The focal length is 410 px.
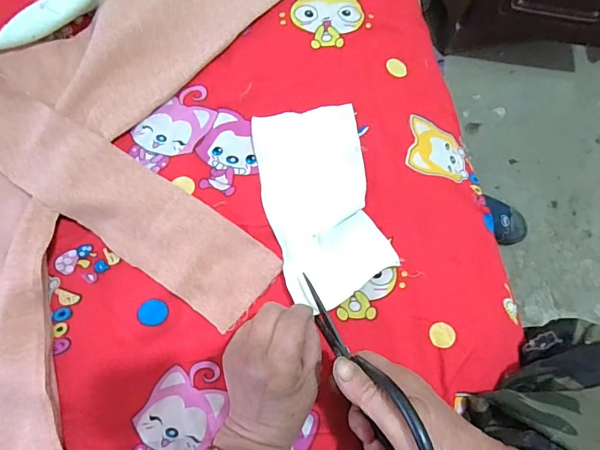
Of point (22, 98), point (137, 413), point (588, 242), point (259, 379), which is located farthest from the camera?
point (588, 242)

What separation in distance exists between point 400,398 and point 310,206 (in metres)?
0.191

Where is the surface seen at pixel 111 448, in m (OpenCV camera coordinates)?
(-0.158, 0.187, 0.337)

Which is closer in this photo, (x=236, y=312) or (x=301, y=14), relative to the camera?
(x=236, y=312)

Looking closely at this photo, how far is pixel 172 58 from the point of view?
0.425 metres

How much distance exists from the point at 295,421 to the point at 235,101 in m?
0.302

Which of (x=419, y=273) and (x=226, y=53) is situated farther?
(x=226, y=53)

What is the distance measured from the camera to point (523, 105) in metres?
0.991

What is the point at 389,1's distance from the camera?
1.503 feet

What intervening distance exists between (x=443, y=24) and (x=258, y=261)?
33.47 inches

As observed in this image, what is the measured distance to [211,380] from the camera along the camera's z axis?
0.356 metres

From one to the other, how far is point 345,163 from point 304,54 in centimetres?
12.8

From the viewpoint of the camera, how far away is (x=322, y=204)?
15.23 inches

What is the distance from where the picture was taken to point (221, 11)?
1.437 ft

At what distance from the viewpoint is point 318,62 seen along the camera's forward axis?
1.389ft

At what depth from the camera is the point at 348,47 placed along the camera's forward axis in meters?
0.426

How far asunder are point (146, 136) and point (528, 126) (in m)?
0.918

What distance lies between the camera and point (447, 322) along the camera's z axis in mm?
376

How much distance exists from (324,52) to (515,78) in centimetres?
78.5

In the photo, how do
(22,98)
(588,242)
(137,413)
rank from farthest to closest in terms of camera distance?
(588,242)
(22,98)
(137,413)

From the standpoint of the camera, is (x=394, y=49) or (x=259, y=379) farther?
(x=394, y=49)

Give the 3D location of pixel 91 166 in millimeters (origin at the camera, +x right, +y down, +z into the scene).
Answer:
(-200, -56, 386)

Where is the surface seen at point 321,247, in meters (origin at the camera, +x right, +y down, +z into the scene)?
(0.019, 0.021, 0.377)
